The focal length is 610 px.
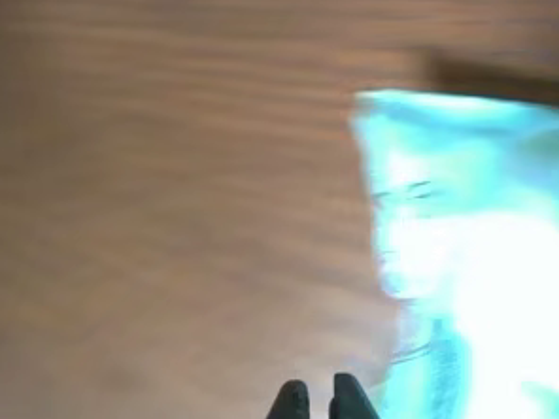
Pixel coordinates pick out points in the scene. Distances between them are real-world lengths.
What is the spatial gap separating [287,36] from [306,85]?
0.65 inches

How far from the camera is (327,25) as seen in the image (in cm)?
17.9

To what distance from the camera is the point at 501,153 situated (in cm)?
14.4

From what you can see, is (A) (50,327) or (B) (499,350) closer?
(B) (499,350)

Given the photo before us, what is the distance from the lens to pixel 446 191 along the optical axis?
15.3 cm

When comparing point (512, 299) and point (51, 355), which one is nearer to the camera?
point (512, 299)

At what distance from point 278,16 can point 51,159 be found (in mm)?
116

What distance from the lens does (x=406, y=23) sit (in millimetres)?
167

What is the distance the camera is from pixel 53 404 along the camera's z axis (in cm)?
26.3

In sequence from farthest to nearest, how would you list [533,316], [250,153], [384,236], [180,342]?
1. [180,342]
2. [250,153]
3. [384,236]
4. [533,316]

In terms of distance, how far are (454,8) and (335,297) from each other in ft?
0.292

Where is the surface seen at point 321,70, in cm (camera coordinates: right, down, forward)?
(1.3, -4.1, 18.2)

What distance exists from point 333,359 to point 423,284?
4.3 cm

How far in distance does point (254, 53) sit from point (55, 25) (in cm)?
9.5

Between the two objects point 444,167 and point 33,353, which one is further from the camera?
point 33,353

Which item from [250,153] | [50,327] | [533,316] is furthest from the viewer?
[50,327]

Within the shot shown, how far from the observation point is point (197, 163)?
21.0 cm

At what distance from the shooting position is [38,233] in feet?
0.845

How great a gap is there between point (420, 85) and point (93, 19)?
0.427 feet

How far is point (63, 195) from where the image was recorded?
0.248m

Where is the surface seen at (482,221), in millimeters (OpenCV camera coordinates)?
(50, 3, 148)

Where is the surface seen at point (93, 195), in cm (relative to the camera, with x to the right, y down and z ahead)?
(-7.1, -0.6, 23.8)

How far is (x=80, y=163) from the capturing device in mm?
241
